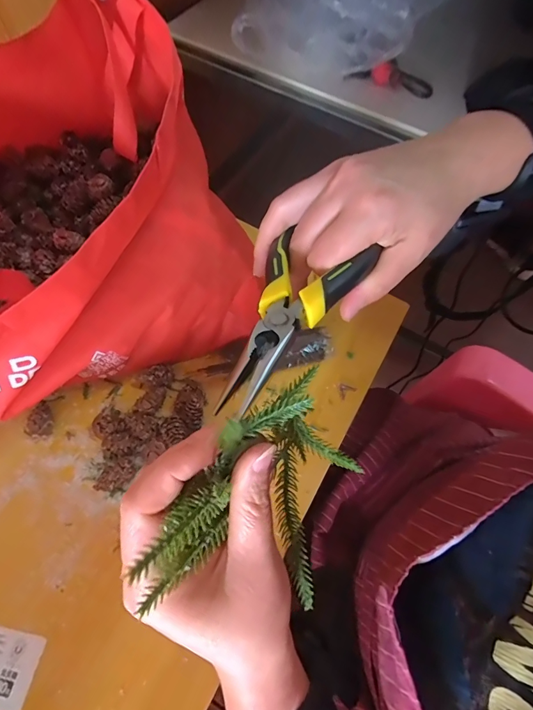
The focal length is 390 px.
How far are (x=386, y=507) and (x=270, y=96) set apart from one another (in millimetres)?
607

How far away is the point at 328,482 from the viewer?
0.405m

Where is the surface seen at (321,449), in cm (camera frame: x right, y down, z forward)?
(3.1, 5.2, 21.4)

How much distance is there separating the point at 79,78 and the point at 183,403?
1.083ft

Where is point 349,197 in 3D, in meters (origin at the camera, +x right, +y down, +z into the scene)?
(0.043, -0.082, 0.201)

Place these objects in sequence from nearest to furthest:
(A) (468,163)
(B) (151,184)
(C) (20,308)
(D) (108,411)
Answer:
(A) (468,163) → (C) (20,308) → (B) (151,184) → (D) (108,411)

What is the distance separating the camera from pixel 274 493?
0.699ft

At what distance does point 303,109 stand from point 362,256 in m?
0.489

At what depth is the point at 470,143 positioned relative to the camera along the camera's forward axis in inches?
8.45

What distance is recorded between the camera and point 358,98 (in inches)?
22.42

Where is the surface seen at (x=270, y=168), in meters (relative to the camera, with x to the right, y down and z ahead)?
(0.009, -0.386, 0.800)

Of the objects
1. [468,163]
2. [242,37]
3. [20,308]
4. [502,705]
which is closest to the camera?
[502,705]

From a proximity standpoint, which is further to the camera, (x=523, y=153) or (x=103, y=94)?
(x=103, y=94)

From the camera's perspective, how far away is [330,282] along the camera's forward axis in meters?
0.202

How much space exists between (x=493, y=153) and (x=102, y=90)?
37.7 centimetres

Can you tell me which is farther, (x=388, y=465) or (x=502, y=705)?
(x=388, y=465)

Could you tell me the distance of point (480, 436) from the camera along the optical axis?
45.3cm

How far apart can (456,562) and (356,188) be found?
212mm

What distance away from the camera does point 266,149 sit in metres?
0.760

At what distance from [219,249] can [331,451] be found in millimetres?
235

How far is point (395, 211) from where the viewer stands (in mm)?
195

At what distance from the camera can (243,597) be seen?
161 millimetres
